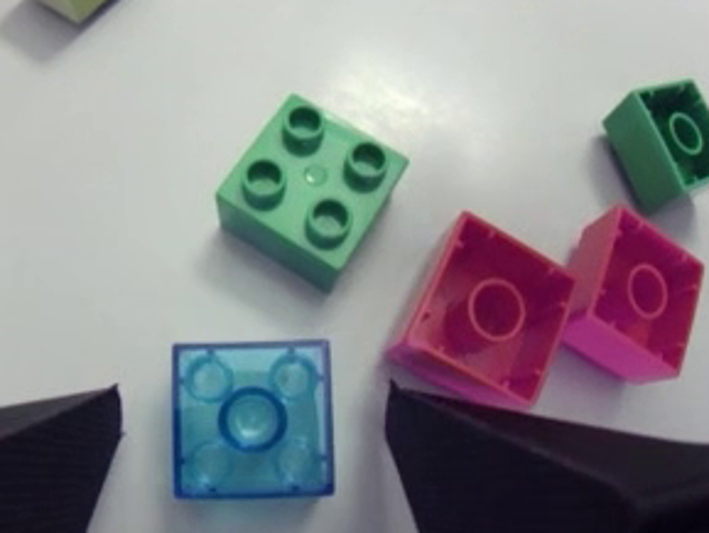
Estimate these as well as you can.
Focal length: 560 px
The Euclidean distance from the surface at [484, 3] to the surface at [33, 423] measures 6.8 in.
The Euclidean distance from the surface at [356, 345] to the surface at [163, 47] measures 3.9 in.
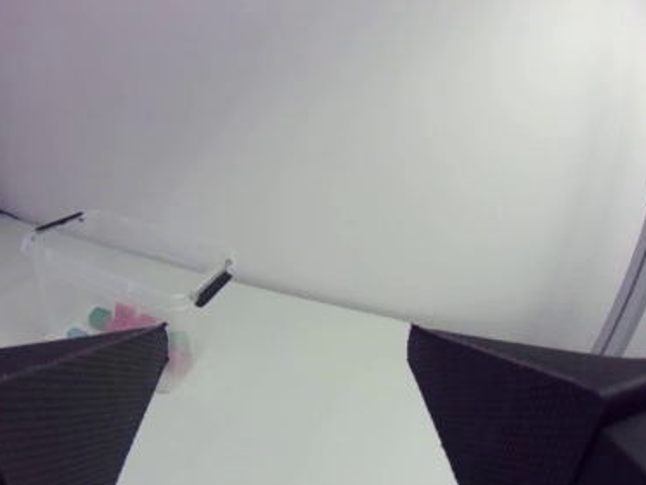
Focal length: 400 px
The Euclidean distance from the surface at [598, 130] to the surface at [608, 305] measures 17.4 in.
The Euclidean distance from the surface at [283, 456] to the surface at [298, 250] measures 18.7 in.
